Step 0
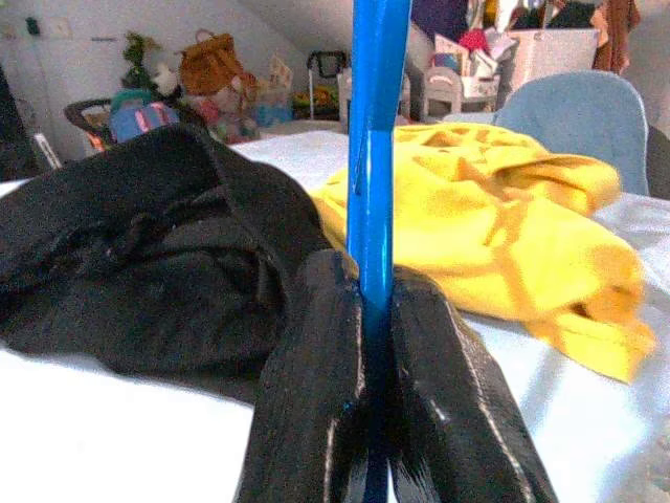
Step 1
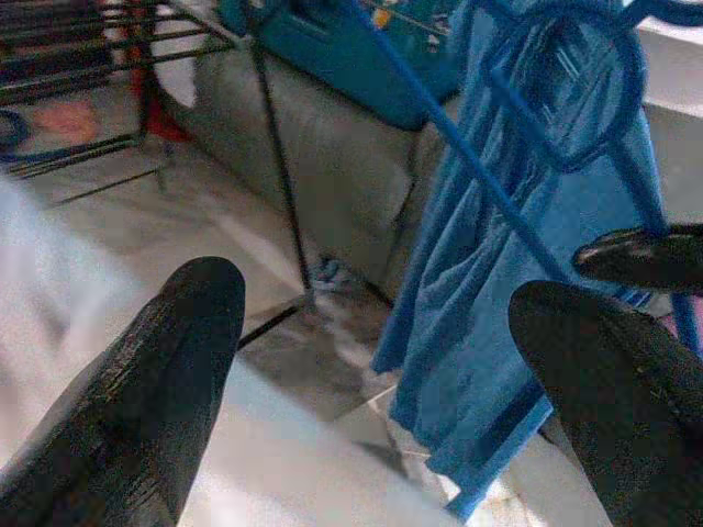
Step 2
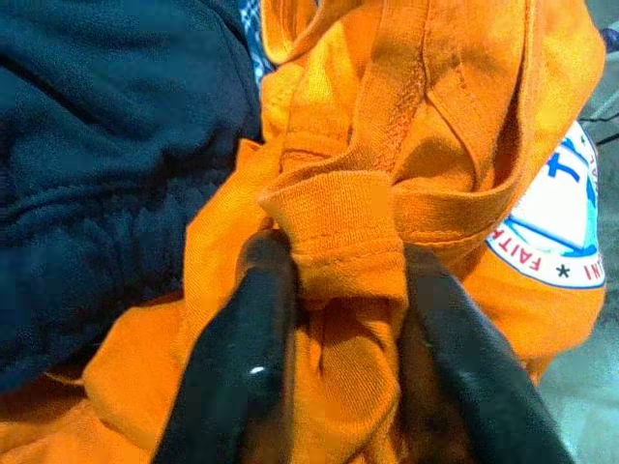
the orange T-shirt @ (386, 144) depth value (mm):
99
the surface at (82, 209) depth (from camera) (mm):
104
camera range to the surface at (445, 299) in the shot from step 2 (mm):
72
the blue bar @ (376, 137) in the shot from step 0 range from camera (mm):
84
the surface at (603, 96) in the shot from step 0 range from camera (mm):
857
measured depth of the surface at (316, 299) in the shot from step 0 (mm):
72
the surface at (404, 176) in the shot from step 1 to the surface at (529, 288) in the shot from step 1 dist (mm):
658
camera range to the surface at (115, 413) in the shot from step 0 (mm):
222
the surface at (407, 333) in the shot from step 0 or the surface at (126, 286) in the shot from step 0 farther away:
surface at (126, 286) in the shot from step 0
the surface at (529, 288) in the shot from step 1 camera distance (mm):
100
